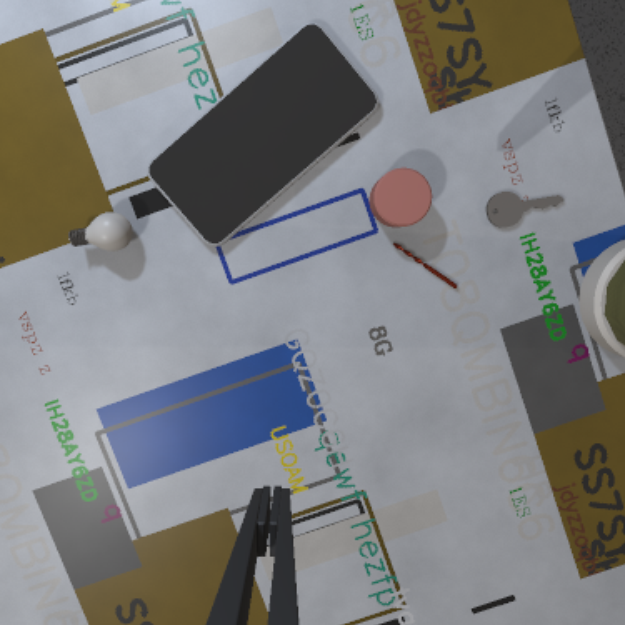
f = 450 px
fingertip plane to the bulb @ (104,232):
17.6 cm
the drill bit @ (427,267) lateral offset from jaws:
9.7 cm to the right
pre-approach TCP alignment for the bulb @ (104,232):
12.4 cm to the left, 7.9 cm up
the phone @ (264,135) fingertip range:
24.4 cm
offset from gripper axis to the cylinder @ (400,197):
7.3 cm to the right, 10.2 cm up
